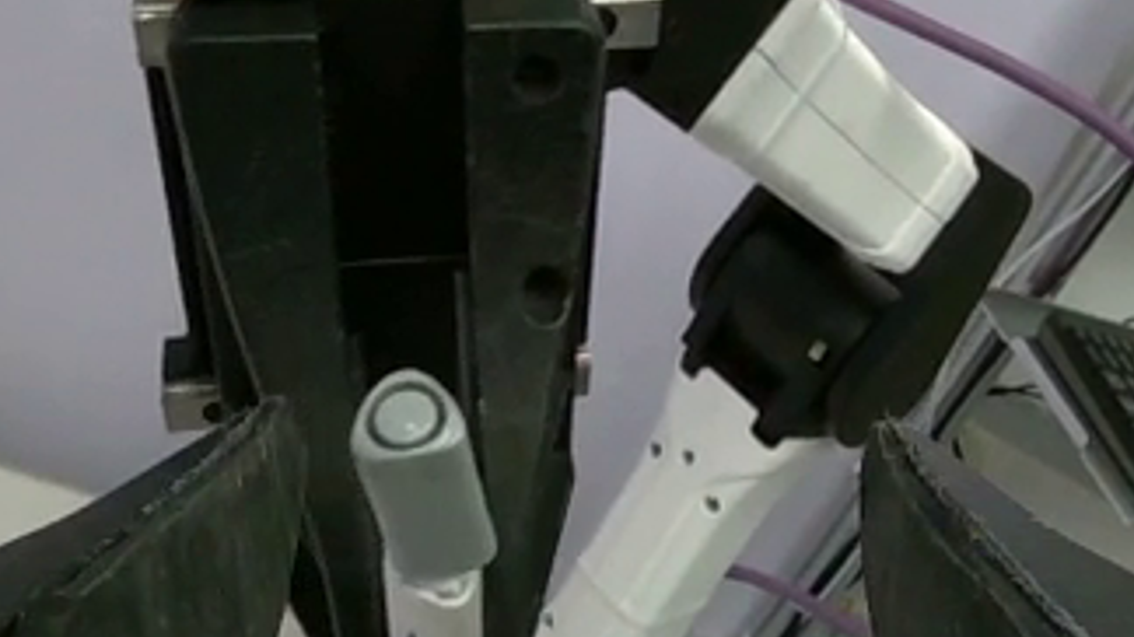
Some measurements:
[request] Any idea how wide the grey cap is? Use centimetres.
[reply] 1.3 centimetres
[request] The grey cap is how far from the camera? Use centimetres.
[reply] 15.6 centimetres
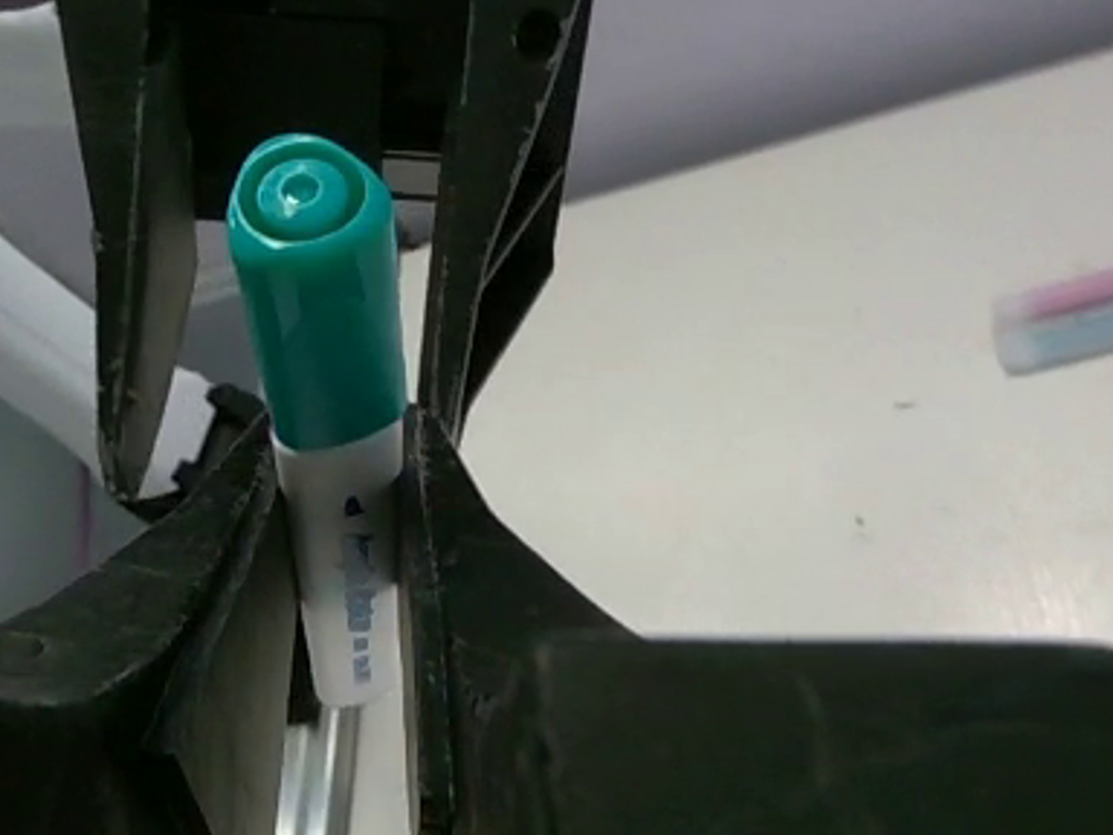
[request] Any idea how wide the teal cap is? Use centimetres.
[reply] 1.2 centimetres
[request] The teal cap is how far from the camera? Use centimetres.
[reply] 8.6 centimetres
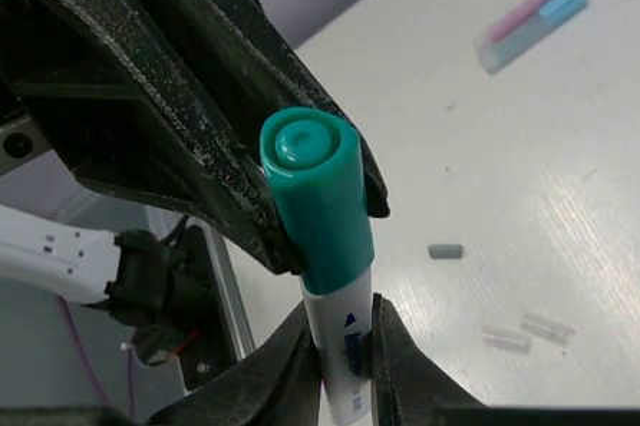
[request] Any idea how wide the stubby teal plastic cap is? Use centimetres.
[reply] 1.3 centimetres
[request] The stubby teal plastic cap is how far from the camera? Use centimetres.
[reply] 7.3 centimetres
